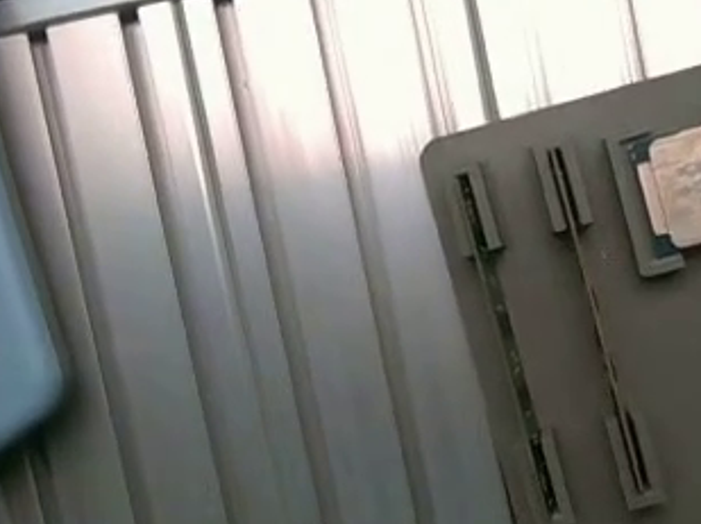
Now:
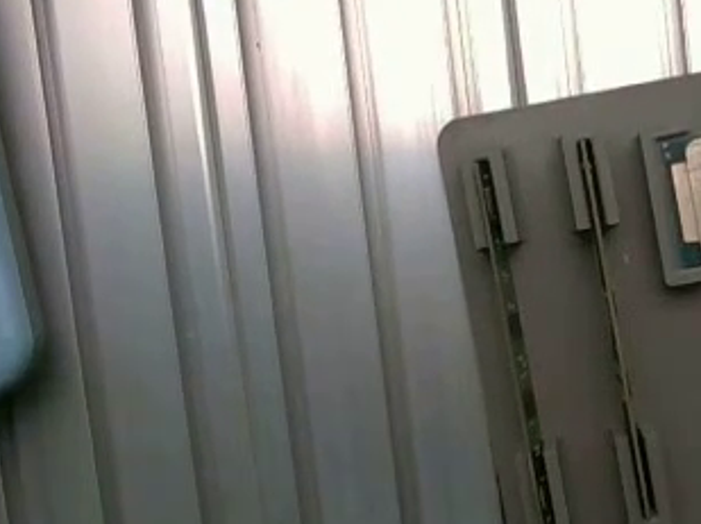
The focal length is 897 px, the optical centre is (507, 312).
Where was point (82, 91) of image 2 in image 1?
[87, 141]
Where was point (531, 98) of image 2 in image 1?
[503, 113]
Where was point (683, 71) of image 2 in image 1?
[641, 77]
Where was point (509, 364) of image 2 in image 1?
[502, 361]
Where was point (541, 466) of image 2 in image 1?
[539, 453]
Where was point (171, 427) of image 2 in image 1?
[194, 446]
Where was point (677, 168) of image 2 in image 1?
[642, 168]
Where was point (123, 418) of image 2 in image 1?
[149, 441]
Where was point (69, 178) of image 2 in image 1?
[81, 222]
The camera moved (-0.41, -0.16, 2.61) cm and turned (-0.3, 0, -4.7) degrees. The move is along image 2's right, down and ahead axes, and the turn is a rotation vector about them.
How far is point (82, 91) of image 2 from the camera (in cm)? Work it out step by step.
Same point in image 1: (87, 141)
Lens distortion: small
With the camera's turn undone = (87, 141) rotated by (0.3, 0, 4.7) degrees = (102, 102)
Disparity in x = 102 − 82 = 20 px
Pixels from centre = 102 − 507 = -405 px
Depth = (focal length × move right − pixels from centre × move ahead) ÷ disparity = (897 × (-0.41) − (-405) × 2.61) ÷ 20 = (-367.77 − (-1057.05)) ÷ 20 = 689.28 ÷ 20 = 34.5 cm
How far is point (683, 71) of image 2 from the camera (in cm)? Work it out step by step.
Same point in image 1: (641, 77)
Lens distortion: small
With the camera's turn undone = (641, 77) rotated by (0.3, 0, 4.7) degrees = (660, 84)
Disparity in x = 660 − 683 = -23 px
Pixels from centre = 660 − 507 = 153 px
Depth = (focal length × move right − pixels from centre × move ahead) ÷ disparity = (897 × (-0.41) − 153 × 2.61) ÷ (-23) = (-367.77 − 399.33) ÷ (-23) = -767.1 ÷ (-23) = 33.4 cm
